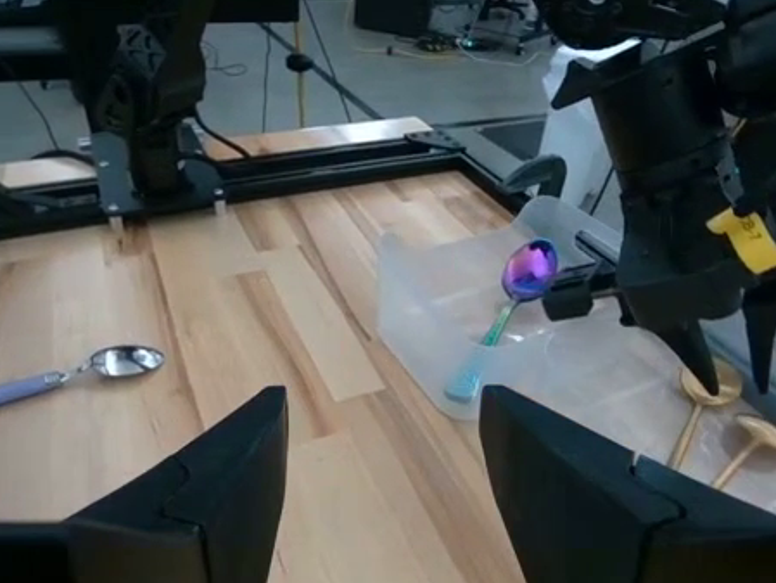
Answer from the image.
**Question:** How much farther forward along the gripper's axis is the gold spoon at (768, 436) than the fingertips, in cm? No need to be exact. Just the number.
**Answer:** 23

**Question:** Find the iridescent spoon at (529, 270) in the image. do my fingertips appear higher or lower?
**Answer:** lower

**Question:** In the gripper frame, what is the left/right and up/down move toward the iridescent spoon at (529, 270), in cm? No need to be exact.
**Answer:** right: 15, down: 8

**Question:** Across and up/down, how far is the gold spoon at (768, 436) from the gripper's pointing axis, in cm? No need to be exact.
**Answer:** right: 28, down: 16

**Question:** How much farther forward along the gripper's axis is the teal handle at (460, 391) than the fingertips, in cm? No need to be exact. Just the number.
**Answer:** 25

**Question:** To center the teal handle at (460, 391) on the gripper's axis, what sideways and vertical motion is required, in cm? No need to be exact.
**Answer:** right: 7, down: 13

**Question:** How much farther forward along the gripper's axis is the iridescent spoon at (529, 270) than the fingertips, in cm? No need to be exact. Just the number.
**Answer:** 36

